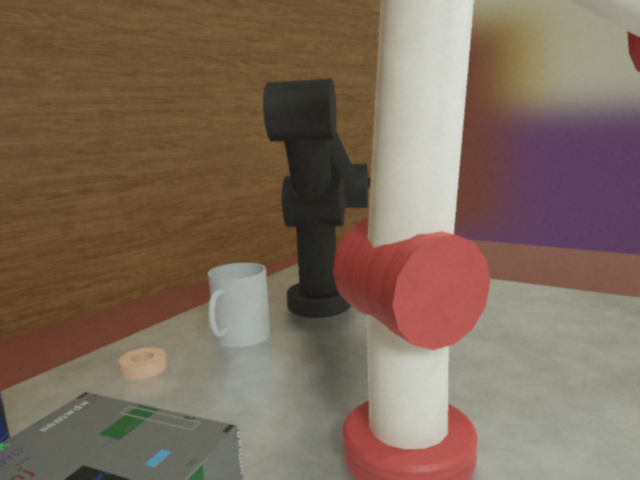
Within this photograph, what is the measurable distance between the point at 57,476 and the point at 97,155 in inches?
130.53

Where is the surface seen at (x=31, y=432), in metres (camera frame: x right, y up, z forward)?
(-0.282, -0.188, 0.517)

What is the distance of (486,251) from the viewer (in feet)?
15.19

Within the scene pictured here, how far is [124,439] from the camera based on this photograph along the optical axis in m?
0.50

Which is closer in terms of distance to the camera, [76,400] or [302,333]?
[76,400]

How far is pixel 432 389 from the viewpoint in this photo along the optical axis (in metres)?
0.49

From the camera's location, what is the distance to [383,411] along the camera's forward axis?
50.7 centimetres

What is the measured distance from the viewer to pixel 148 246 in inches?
148.63

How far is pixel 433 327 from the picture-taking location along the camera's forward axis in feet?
1.50

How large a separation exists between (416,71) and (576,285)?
3667mm

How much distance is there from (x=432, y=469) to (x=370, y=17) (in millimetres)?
5191

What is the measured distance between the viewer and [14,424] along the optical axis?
2.106ft

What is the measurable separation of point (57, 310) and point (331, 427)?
3267mm

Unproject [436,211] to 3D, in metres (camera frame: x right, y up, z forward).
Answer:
(0.100, 0.025, 0.457)

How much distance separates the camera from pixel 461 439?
514mm

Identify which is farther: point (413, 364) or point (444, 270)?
point (413, 364)

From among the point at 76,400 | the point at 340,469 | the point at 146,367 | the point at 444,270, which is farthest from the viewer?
the point at 146,367
